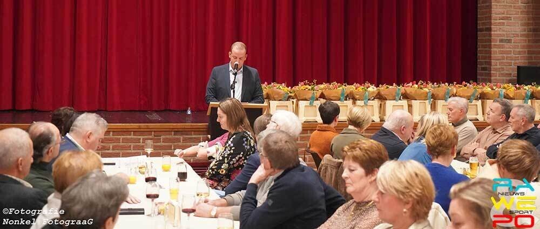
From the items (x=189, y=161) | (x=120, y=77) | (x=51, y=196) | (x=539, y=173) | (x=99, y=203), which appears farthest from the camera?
(x=120, y=77)

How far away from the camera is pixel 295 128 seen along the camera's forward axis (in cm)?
516

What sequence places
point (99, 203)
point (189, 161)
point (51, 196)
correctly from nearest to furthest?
point (99, 203)
point (51, 196)
point (189, 161)

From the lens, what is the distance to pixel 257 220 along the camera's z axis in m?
3.73

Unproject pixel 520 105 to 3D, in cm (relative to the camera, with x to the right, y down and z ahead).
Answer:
(221, -8, 650)

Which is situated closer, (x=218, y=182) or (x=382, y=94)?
(x=218, y=182)

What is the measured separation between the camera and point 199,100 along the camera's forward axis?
11.9 m

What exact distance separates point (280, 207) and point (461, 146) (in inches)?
148

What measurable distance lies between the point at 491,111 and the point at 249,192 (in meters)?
3.66

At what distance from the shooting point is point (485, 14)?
12742 mm

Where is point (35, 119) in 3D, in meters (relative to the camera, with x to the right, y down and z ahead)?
(-3.02, 0.07, 9.52)

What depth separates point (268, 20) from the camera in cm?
1232

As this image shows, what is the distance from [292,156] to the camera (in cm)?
376

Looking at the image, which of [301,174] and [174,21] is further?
[174,21]

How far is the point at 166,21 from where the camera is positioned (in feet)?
38.8

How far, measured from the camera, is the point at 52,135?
4.14 m

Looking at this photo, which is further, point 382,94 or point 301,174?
point 382,94

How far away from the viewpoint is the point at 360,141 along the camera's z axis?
357cm

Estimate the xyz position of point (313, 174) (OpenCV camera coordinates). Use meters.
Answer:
(0.22, 0.31, 3.78)

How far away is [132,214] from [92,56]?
303 inches

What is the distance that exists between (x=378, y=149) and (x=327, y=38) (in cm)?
944

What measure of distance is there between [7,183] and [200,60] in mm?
8610

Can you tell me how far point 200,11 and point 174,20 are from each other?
463 millimetres
